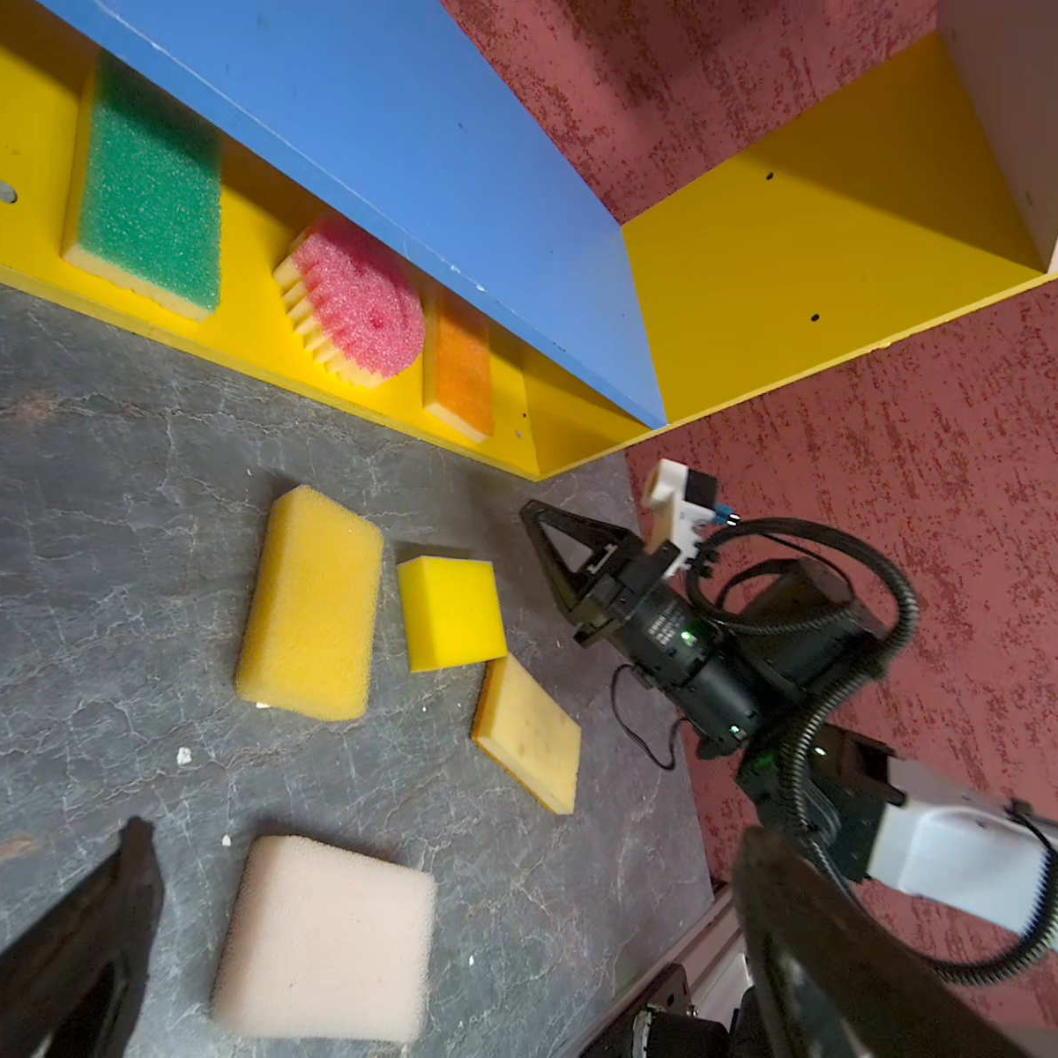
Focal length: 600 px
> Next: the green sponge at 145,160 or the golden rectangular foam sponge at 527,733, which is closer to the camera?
The green sponge.
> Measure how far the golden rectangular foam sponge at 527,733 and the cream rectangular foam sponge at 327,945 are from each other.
214 mm.
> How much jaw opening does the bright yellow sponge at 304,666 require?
71 mm.
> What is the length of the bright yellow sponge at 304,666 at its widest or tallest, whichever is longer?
112 mm.
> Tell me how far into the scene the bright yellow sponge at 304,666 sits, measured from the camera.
311 mm.
